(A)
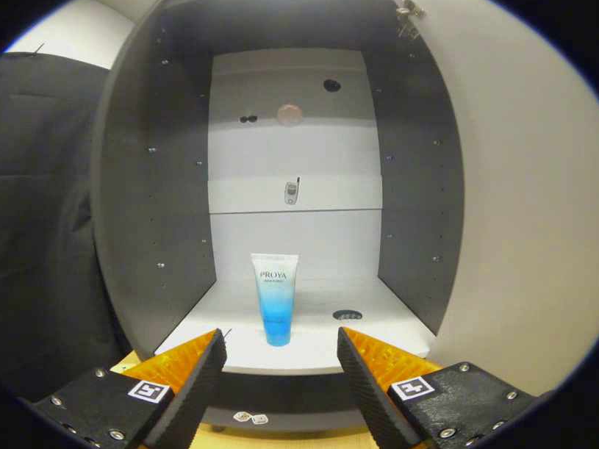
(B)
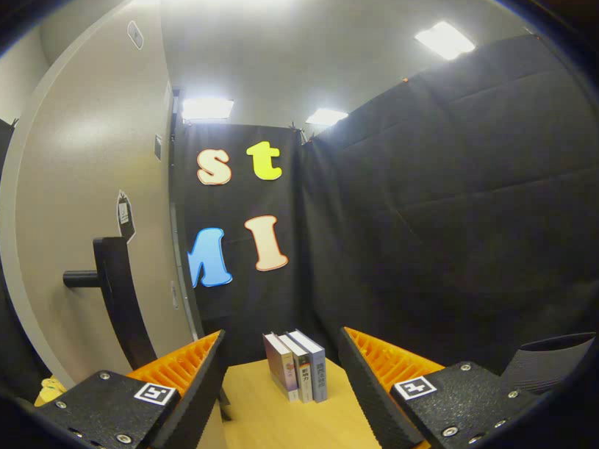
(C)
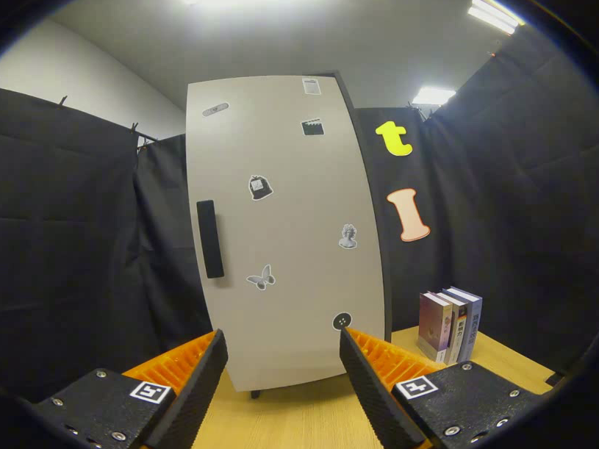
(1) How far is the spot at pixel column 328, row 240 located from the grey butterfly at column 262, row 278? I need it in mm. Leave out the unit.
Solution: 109
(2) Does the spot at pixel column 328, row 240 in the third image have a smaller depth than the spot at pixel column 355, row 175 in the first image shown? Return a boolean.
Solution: true
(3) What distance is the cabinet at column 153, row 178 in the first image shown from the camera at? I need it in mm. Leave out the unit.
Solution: 257
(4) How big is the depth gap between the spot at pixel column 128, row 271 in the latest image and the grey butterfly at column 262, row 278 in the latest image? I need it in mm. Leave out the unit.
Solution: 560
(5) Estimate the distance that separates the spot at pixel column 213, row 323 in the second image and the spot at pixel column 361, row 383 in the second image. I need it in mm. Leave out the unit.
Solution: 1076
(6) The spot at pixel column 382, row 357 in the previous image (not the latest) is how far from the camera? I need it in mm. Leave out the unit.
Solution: 98
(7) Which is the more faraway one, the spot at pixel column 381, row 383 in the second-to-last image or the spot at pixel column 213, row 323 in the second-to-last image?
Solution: spot at pixel column 213, row 323 in the second-to-last image
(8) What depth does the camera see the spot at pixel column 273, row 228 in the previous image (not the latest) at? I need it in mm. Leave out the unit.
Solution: 1181
